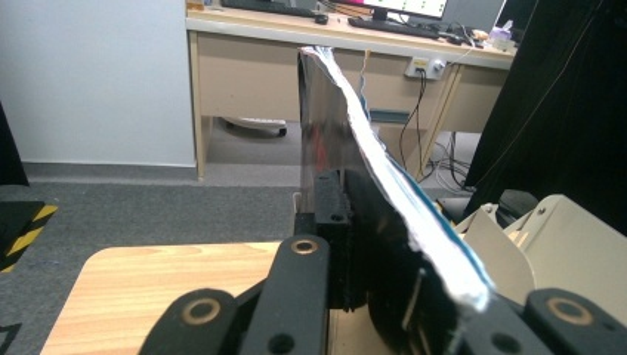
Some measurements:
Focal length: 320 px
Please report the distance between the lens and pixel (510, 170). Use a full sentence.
Along the camera's viewing axis, pixel (510, 170) is 5 feet out.
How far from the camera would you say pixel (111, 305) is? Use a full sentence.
The scene depth at pixel (111, 305) is 1 foot.
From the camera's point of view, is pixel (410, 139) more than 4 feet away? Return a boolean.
True
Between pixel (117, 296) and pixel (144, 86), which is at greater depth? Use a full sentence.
Depth comparison of pixel (117, 296) and pixel (144, 86): the farther is pixel (144, 86).
